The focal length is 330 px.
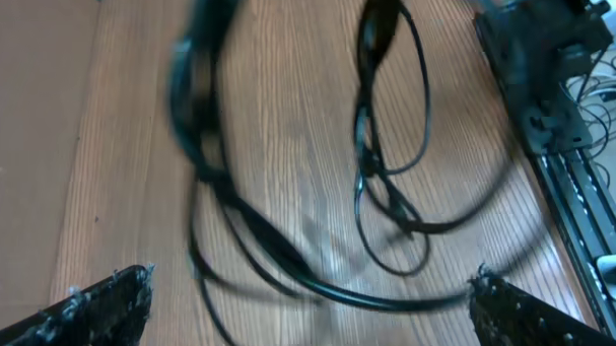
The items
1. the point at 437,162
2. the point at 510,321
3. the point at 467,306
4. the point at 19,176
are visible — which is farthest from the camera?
the point at 19,176

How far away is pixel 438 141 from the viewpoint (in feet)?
1.54

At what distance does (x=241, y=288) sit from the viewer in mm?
464

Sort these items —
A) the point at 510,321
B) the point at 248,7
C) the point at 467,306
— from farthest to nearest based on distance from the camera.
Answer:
the point at 248,7, the point at 467,306, the point at 510,321

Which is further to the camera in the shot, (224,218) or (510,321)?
(224,218)

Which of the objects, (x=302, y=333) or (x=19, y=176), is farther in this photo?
(x=19, y=176)

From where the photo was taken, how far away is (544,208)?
0.41 metres

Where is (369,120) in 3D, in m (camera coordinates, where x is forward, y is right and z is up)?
(0.504, 0.095, 0.081)

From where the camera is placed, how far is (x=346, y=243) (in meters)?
0.45

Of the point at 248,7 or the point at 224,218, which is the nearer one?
the point at 224,218

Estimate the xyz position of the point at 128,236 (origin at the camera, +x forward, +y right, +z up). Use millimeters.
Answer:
(538, -291, -104)

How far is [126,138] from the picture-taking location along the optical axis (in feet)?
2.01

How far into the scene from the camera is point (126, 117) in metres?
0.63

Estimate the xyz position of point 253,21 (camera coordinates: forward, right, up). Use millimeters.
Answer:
(638, -107, 294)

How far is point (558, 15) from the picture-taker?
31.6cm

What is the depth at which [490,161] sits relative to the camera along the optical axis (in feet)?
1.45

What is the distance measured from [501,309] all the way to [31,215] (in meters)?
0.67

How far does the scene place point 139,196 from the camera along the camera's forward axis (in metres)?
0.56

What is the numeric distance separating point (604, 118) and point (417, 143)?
1.21m

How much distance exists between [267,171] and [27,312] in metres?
0.42

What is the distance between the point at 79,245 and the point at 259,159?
33.8cm

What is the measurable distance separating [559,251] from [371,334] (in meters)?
0.25

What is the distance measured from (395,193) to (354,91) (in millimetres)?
181
